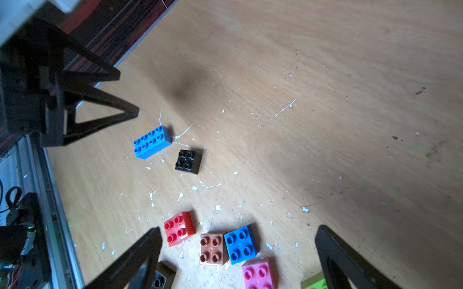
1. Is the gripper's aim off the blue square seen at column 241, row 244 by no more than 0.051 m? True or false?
False.
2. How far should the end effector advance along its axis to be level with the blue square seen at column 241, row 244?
Projected onto the approach axis, the distance from the fingertips to the blue square seen at column 241, row 244 comes to 0.060 m.
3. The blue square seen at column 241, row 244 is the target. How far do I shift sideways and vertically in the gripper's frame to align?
The alignment correction needed for the blue square seen at column 241, row 244 in the tool frame is 0.007 m to the right and 0.099 m down.
